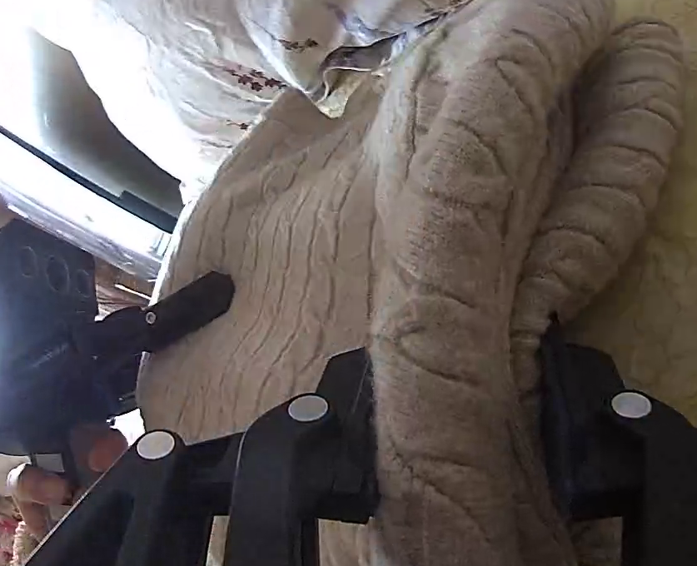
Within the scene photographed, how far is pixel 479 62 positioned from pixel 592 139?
34mm

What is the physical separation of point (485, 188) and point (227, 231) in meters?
0.157

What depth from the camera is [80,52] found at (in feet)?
1.220

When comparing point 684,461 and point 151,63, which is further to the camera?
point 151,63

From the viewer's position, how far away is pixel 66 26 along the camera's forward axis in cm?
34.4

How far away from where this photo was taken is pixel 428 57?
0.125m

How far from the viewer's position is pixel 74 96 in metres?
0.891

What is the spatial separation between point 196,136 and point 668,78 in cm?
37.9

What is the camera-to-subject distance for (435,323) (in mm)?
89

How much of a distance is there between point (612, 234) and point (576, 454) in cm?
5.5

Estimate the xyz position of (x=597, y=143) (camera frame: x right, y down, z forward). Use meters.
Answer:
(0.058, -0.032, 0.107)

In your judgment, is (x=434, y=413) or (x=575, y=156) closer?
(x=434, y=413)

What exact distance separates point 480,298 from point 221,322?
0.140m

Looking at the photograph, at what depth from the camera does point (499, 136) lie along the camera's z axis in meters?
0.092

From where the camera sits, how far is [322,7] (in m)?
0.256

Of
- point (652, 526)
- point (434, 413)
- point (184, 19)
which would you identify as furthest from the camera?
point (184, 19)

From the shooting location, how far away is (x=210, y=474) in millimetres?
84

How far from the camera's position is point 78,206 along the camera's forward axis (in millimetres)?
2303

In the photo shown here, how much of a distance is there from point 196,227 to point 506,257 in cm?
18.9

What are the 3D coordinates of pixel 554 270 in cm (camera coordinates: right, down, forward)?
(4.3, -0.2, 10.2)

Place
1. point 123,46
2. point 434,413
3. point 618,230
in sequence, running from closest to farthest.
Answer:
1. point 434,413
2. point 618,230
3. point 123,46

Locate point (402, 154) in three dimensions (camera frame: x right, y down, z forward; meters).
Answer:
(0.013, -0.032, 0.124)

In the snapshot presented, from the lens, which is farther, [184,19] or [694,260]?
[184,19]
